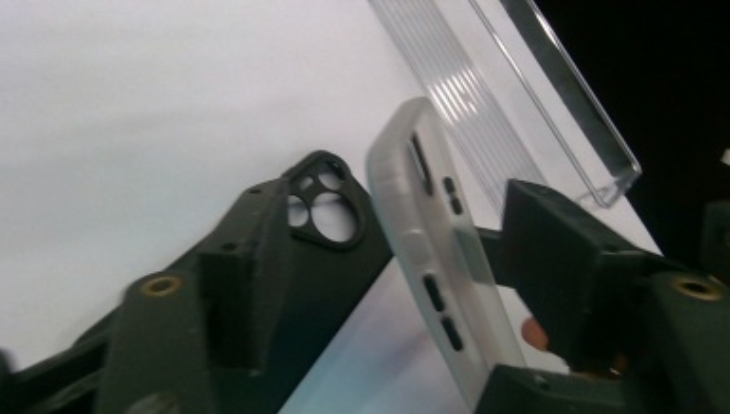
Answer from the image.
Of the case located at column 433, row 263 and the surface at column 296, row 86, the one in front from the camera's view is the case located at column 433, row 263.
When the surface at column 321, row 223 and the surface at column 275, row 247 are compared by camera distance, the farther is the surface at column 321, row 223.
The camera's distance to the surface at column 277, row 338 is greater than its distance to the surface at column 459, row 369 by 72 millimetres.
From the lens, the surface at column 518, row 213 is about 109 millimetres away.
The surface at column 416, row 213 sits 105 millimetres from the camera.
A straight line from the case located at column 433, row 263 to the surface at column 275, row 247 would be 39 millimetres long.
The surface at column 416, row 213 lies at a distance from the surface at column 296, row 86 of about 188 millimetres.
